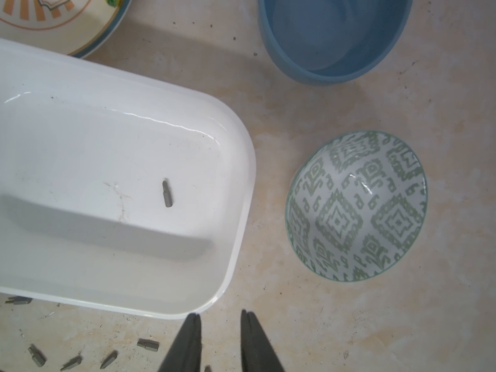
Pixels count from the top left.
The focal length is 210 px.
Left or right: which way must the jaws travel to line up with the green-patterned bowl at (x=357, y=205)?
Right, no doubt.
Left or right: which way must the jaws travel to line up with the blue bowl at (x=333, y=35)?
Right, no doubt.
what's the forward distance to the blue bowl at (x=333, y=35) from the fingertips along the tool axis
175 mm along the approach axis.
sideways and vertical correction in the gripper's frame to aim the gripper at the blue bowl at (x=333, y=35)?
Shift 98 mm to the right and 125 mm up.
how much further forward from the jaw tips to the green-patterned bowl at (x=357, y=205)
126 mm.
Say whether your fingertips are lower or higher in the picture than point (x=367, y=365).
The fingertips are higher in the picture.
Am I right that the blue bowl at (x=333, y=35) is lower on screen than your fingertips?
No.
